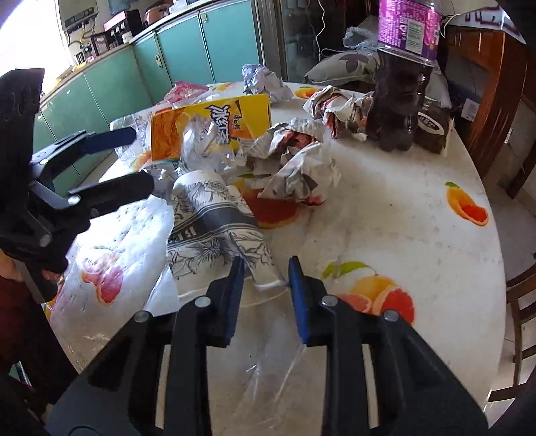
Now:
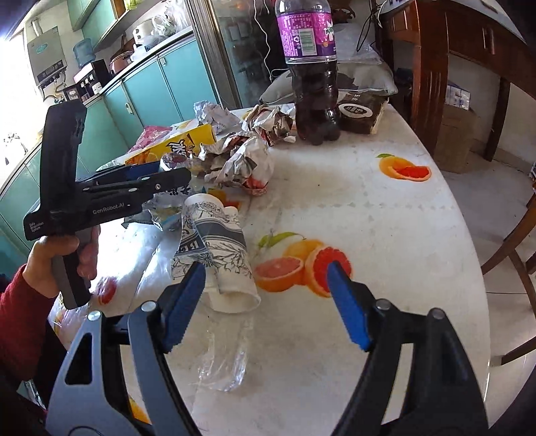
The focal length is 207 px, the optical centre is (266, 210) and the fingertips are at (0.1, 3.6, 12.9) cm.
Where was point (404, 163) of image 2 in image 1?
[467, 199]
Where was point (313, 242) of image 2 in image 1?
[384, 280]
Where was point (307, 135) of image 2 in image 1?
[379, 138]
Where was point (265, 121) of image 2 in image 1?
[342, 109]
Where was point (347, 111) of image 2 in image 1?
[421, 122]
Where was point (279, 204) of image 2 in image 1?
[348, 220]
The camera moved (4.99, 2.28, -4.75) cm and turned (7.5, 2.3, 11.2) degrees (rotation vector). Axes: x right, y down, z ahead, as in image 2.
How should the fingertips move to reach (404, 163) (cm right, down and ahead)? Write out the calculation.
In image 1: (467, 199)
Lens distortion: too large to triangulate
Depth ≈ 21.3 cm
Right of the camera ≈ 17.3 cm
Down from the camera ≈ -5.9 cm
From the fingertips = (right, down, depth) - fingertips = (17.3, -5.9, 21.3) - (0.1, 3.6, 12.9) = (17.2, -9.5, 8.4) cm
If I closed now, would that point be between the fingertips? no
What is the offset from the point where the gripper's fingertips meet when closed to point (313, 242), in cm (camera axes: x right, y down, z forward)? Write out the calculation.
In image 1: (384, 280)
Lens distortion: too large to triangulate
Depth ≈ 16.9 cm
Right of the camera = (x - centre x) * depth / focal length = (313 - 266) * 16.9 / 207 = 3.8 cm
Down from the camera = (y - centre y) * depth / focal length = (242 - 210) * 16.9 / 207 = 2.6 cm
From the fingertips = (right, down, depth) - fingertips = (3.8, 2.6, 16.9) - (0.1, 3.6, 12.9) = (3.7, -1.0, 4.0) cm
If I closed now, would that point be between the fingertips? no
